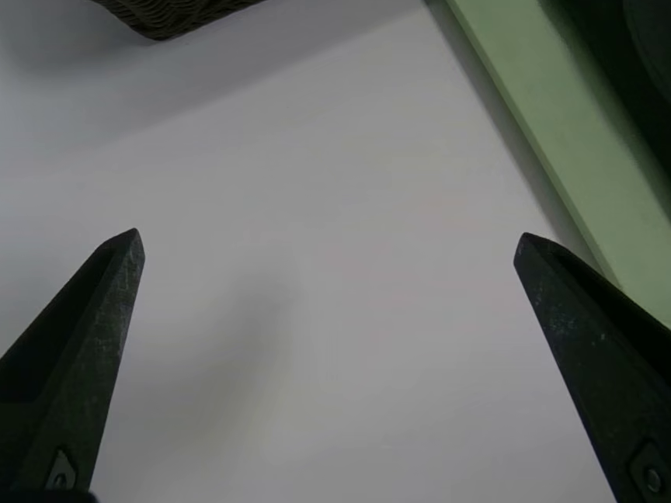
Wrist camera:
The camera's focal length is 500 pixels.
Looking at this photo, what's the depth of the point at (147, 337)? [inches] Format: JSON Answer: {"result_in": 10.0}
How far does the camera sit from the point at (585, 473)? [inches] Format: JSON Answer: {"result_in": 9.4}
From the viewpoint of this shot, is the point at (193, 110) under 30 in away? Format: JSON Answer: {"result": true}
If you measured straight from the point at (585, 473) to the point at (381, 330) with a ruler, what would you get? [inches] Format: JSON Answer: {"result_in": 4.5}
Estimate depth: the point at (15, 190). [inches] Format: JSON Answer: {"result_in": 10.8}
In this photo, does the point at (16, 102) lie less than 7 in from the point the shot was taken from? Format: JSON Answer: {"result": false}
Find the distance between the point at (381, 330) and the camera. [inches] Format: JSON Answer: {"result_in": 10.1}
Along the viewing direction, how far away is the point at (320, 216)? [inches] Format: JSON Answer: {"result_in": 10.7}
